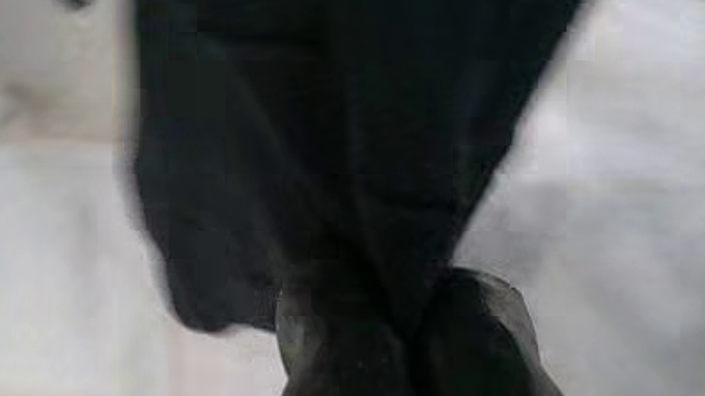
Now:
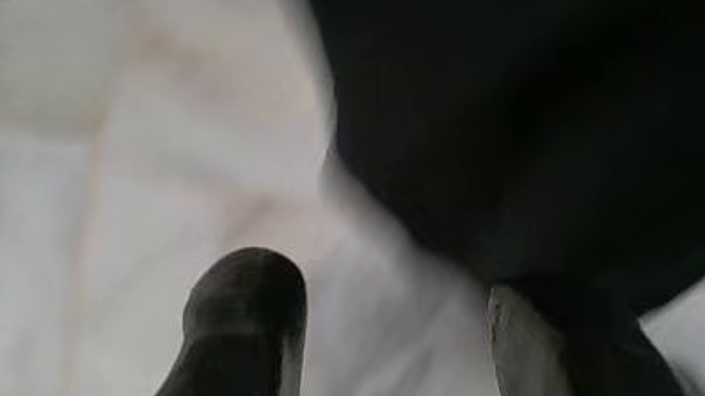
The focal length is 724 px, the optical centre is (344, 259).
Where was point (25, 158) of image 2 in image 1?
[114, 170]
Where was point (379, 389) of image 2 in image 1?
hidden
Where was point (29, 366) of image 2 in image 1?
[142, 367]
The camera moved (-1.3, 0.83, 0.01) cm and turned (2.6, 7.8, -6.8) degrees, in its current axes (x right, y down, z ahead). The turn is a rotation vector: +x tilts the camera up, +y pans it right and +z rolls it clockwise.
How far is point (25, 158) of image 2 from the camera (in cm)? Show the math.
In image 1: (114, 170)
Lens distortion: small
With the camera's turn undone = (114, 170) rotated by (-2.6, -7.8, 6.8) degrees = (13, 165)
Shift in x = 13 - 25 = -12 px
Pixels from centre = 13 - 344 = -331 px
Depth = (focal length * move right - pixels from centre * move ahead) / shift = (724 * (-1.3) - (-331) * 0.01) / (-12) = (-941.2 - (-3.31)) / (-12) = -937.89 / (-12) = 78.2 cm
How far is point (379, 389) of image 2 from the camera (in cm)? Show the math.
In image 1: hidden, so can't triangulate
Depth by eye: about 70.6 cm
